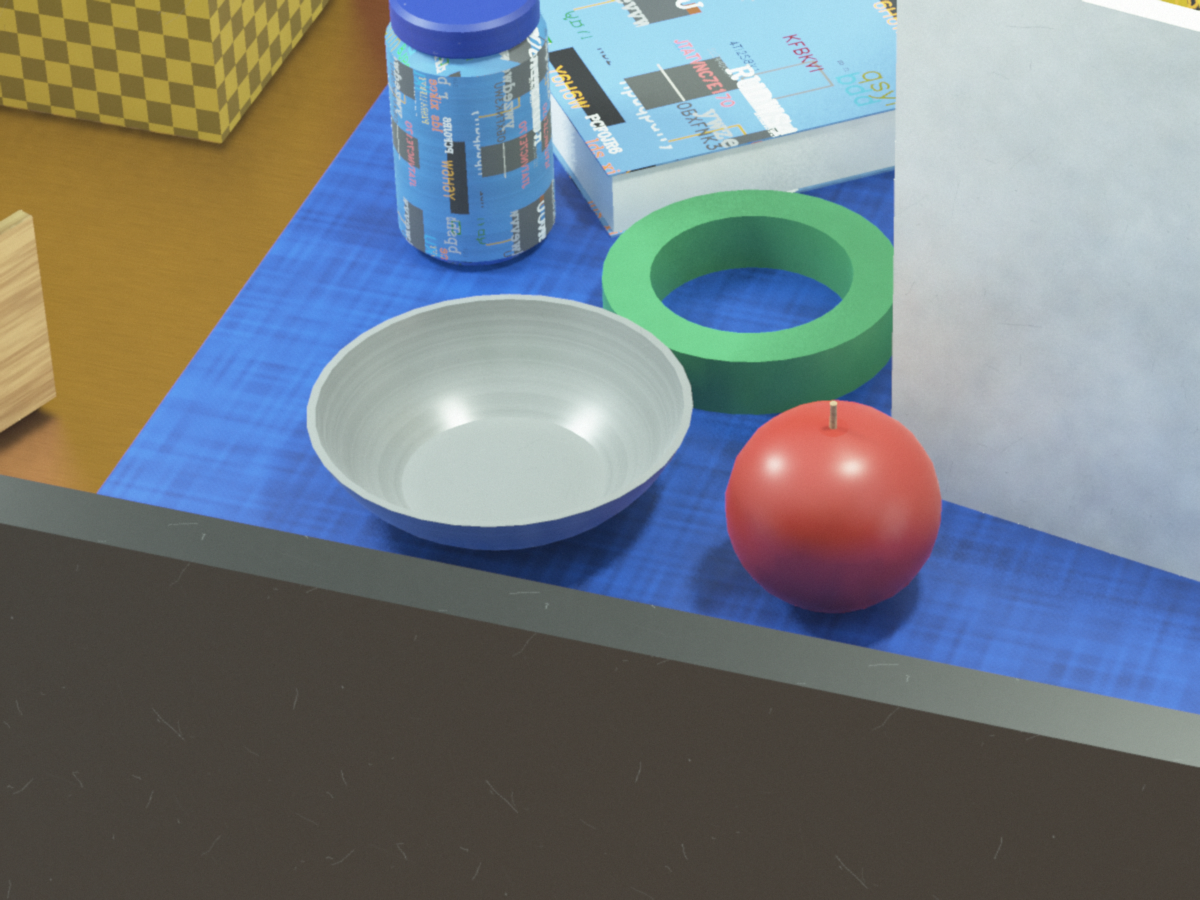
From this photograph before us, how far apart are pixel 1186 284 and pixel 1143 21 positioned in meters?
0.098

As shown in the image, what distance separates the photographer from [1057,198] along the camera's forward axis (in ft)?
4.694

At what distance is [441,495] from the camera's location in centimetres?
153.7

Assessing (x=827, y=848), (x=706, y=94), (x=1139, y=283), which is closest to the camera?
(x=827, y=848)

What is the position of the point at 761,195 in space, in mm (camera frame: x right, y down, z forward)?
(62, -97, 1647)

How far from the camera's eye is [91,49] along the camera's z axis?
3.314 meters

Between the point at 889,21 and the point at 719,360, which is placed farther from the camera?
the point at 889,21

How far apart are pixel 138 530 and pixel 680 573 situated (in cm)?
35.0

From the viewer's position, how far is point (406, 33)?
1601mm

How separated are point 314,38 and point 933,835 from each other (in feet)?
7.757

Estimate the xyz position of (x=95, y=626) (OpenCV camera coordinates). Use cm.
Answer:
(-14.1, 4.9, 120.8)

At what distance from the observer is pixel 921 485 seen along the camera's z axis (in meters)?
1.455

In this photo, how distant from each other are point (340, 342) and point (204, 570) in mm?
446

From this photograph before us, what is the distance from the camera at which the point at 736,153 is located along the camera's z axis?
65.74 inches

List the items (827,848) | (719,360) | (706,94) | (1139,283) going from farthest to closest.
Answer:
(706,94)
(719,360)
(1139,283)
(827,848)

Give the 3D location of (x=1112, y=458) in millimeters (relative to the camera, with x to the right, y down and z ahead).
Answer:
(176, 3, 1482)

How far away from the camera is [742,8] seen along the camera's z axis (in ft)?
5.725

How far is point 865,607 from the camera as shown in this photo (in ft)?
4.832

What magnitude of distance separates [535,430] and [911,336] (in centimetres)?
15.2

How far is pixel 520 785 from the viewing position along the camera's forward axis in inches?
46.77

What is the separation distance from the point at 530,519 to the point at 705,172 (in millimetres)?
245

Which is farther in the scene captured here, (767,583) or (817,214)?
(817,214)

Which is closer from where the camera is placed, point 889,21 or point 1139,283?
point 1139,283
